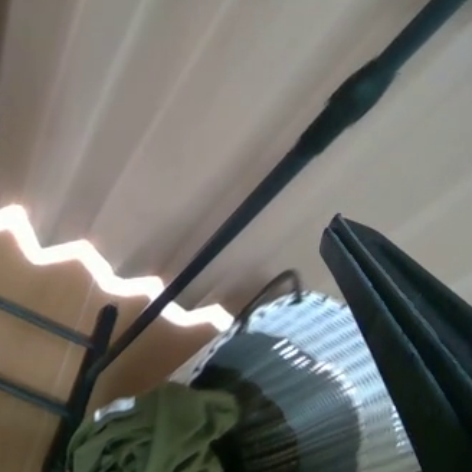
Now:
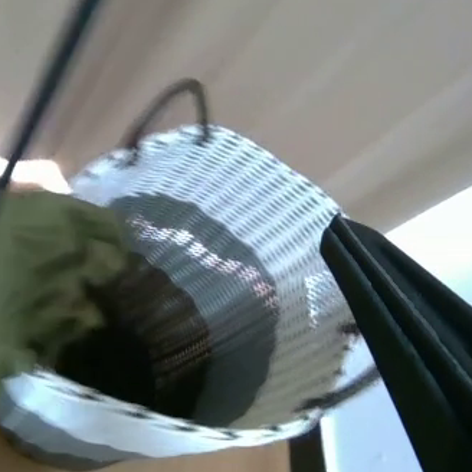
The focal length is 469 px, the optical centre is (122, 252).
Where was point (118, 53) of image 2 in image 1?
[219, 208]
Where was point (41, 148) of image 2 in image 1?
[149, 269]
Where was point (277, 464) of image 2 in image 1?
out of view
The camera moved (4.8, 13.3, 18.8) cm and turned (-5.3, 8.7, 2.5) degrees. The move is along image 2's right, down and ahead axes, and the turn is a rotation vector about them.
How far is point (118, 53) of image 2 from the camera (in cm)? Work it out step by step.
In image 1: (219, 208)
Lens distortion: small
With the camera's turn undone = (219, 208) rotated by (5.3, -8.7, -2.5) degrees = (144, 162)
Parallax in y = 162 − 53 = 109 px
Pixels from centre = 162 − 252 = -90 px
Depth = (focal length × move down − pixels from centre × move ahead) ÷ parallax = (469 × 13.3 − (-90) × 18.8) ÷ 109 = (6237.7 − (-1692)) ÷ 109 = 7929.7 ÷ 109 = 72.7 cm
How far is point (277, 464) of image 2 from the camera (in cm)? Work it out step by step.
In image 1: out of view, so can't triangulate
Depth by eye ≈ 94.0 cm
